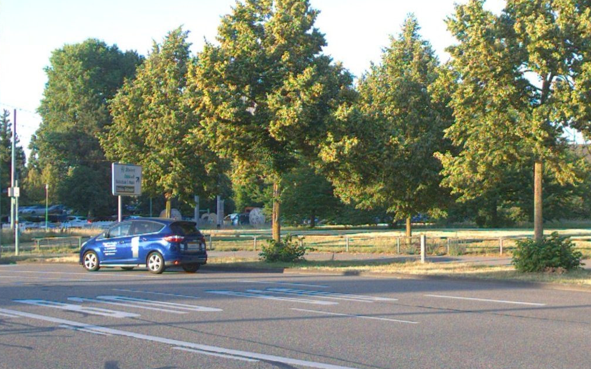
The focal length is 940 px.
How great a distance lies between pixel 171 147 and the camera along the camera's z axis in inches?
1720

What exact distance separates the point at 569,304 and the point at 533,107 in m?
9.02

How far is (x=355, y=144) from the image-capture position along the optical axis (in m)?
31.3

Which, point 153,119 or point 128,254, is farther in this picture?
point 153,119

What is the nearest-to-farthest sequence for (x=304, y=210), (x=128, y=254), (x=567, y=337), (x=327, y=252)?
(x=567, y=337), (x=128, y=254), (x=327, y=252), (x=304, y=210)

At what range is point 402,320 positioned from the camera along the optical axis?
1465cm

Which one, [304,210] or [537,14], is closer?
[537,14]

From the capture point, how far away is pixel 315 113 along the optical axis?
3192 cm

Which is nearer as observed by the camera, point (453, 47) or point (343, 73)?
point (453, 47)

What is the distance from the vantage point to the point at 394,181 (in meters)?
37.0

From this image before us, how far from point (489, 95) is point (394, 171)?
12612 millimetres

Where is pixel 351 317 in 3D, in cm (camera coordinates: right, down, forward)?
(90, 204, 1509)

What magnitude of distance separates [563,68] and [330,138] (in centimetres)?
934

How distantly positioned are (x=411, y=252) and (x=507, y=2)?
14007 millimetres

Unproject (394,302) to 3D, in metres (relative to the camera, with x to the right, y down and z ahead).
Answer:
(1.90, 2.18, 18.13)

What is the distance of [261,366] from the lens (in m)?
10.1

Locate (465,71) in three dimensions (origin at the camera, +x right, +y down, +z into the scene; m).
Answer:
(5.11, -3.24, 28.28)

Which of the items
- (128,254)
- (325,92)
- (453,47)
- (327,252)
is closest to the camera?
(453,47)

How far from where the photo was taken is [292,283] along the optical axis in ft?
77.9

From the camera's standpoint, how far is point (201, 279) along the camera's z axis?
2514 cm

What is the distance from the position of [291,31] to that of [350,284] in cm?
1155

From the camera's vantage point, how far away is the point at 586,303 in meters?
18.1

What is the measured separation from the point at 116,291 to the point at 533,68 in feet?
38.5
